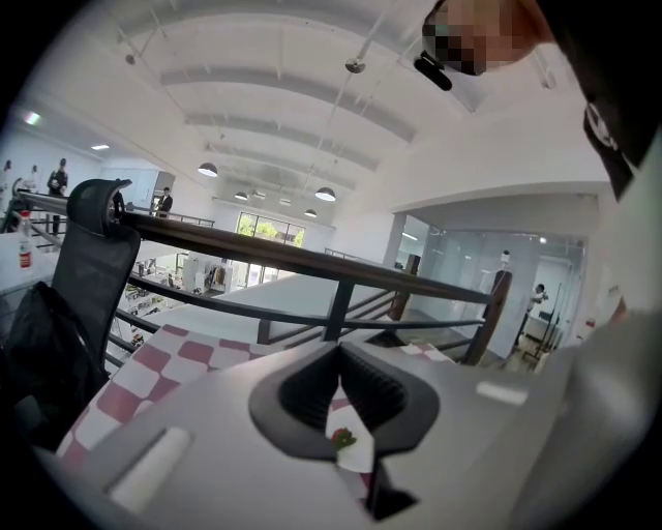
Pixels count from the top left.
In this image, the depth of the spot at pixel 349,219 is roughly 523.9 centimeters.
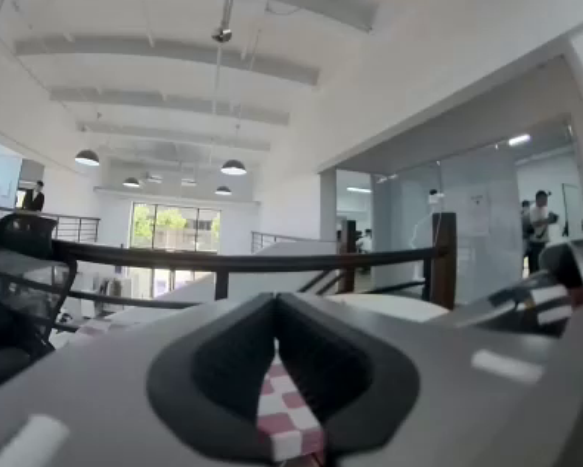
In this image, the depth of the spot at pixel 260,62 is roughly 280.7 centimeters.
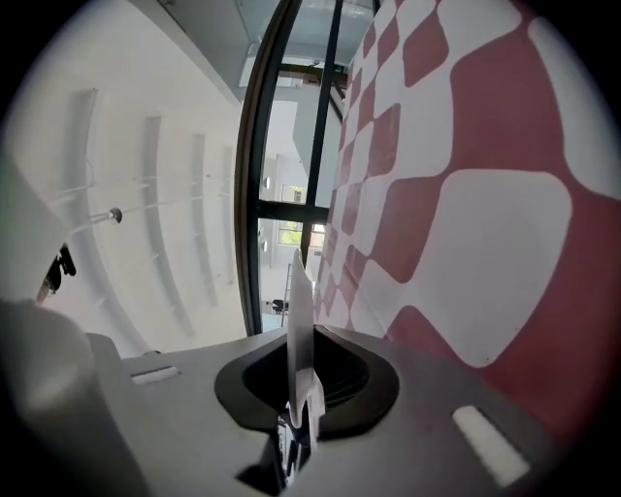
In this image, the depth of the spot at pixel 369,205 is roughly 17.7 centimeters.
